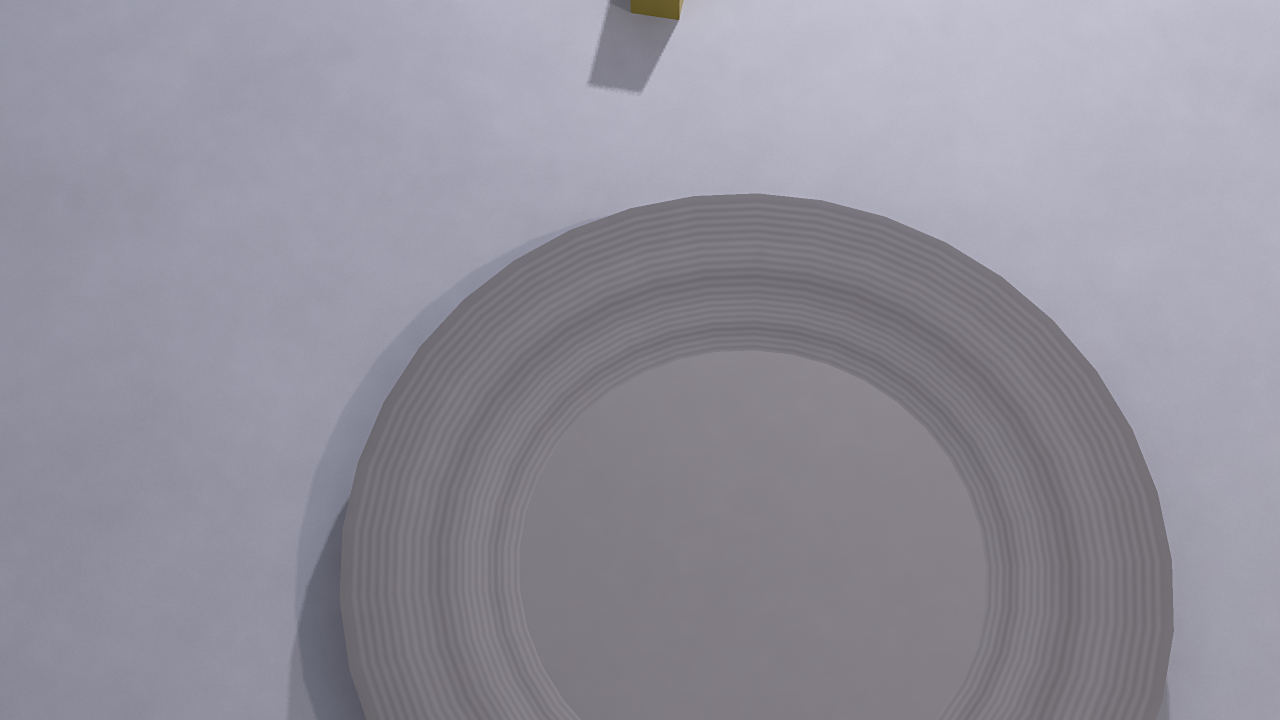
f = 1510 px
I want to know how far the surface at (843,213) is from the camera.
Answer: 53.2 cm
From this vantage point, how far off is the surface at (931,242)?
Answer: 52.6 cm
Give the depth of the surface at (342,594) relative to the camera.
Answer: 47.2 cm
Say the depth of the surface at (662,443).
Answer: 50.8 cm
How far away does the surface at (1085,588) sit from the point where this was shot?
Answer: 47.7 cm
